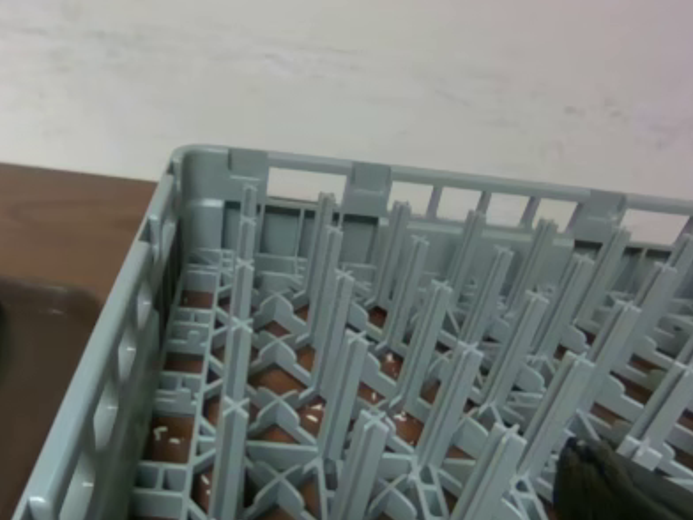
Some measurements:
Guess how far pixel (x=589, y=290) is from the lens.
468 millimetres
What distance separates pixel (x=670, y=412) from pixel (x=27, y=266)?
442 millimetres
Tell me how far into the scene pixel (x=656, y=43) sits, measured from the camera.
581 millimetres
